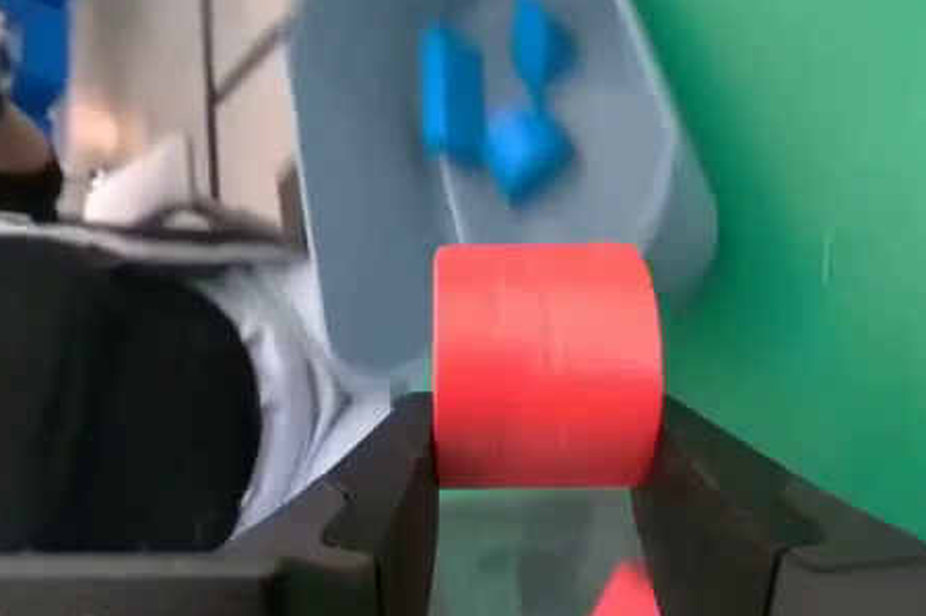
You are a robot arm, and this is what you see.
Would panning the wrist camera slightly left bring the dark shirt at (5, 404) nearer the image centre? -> yes
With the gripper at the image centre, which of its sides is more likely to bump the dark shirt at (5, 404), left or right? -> left
